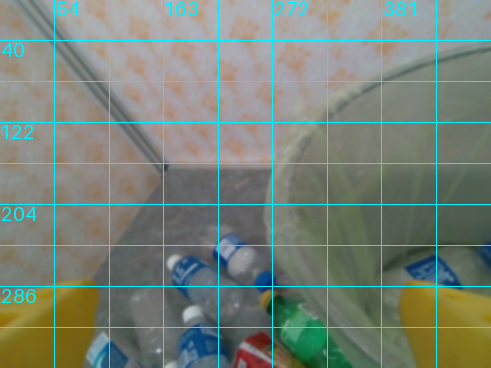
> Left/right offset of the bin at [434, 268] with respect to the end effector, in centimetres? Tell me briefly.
From here, 21.8 cm to the right.
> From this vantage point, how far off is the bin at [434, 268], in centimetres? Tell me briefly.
Somewhere near 35.0 cm.
